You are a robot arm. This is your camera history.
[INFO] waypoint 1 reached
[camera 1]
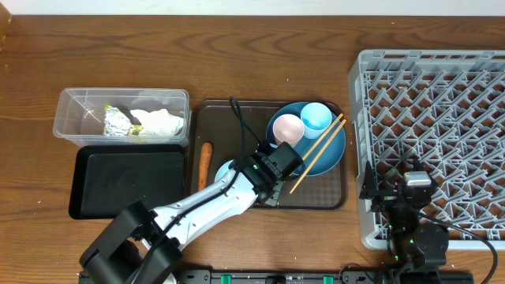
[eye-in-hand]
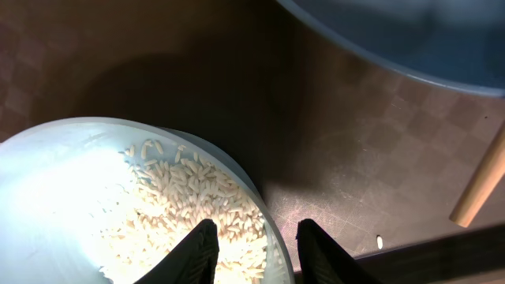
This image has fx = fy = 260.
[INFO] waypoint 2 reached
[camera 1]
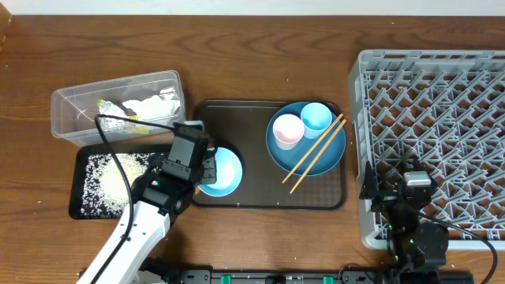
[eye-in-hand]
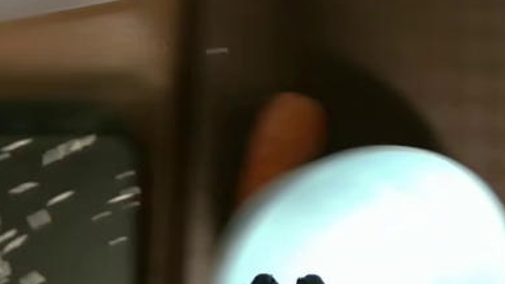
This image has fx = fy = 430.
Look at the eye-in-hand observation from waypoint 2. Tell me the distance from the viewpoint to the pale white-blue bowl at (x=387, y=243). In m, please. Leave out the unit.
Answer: 0.186
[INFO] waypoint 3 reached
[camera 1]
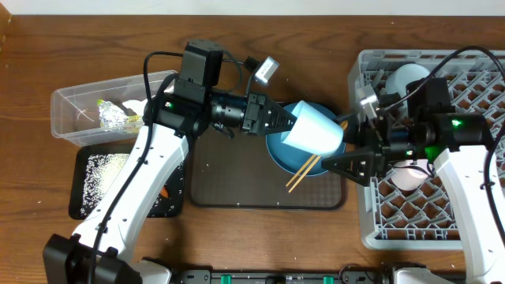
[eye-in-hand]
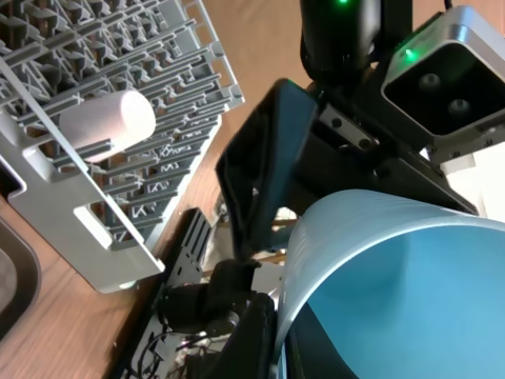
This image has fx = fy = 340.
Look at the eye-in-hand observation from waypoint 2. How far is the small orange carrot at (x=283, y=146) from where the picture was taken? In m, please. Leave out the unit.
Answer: 0.181
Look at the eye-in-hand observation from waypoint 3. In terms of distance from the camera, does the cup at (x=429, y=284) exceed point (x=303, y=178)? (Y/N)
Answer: N
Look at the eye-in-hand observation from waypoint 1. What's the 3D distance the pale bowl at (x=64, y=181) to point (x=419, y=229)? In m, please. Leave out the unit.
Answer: 0.164
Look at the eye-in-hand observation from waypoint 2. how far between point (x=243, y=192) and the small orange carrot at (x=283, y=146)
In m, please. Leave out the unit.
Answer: 0.030
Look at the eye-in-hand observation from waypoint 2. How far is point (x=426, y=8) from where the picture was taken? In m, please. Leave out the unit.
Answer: 0.214
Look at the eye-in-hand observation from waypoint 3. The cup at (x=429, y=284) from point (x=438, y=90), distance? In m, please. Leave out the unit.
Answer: 0.082
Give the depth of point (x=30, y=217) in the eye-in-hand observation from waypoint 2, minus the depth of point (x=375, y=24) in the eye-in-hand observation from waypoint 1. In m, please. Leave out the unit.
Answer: 0.103
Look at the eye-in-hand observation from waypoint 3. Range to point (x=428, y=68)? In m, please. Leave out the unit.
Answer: 0.138
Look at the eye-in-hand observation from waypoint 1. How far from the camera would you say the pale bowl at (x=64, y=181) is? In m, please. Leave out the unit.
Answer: 0.111
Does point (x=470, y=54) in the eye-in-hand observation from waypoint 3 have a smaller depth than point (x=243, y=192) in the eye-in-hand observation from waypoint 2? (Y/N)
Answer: Y
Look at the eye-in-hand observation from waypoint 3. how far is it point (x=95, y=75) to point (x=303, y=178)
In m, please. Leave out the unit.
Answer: 0.376
